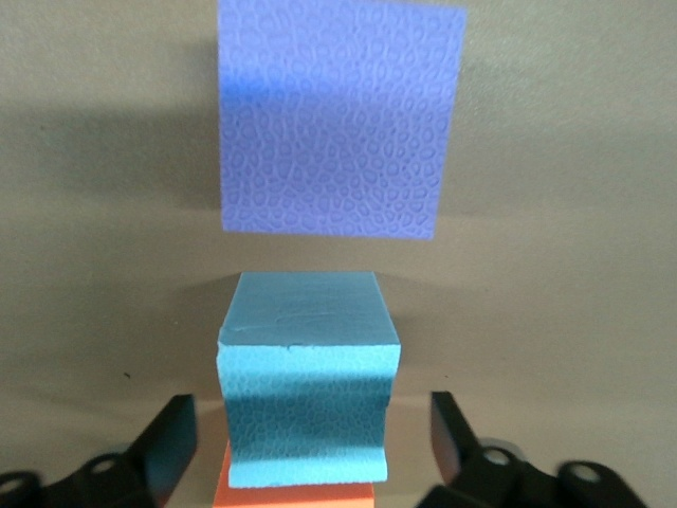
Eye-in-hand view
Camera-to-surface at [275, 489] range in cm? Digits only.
16.3
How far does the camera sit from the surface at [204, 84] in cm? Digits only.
15.2
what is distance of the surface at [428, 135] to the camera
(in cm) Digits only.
10.3
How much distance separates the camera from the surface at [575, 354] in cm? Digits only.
20.8
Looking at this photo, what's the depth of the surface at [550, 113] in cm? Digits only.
16.5
